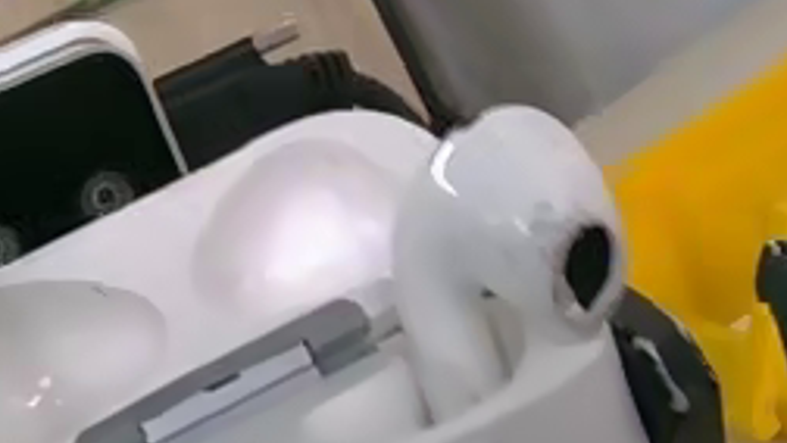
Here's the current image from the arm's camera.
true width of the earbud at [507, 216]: 2 centimetres
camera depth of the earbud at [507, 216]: 9 centimetres
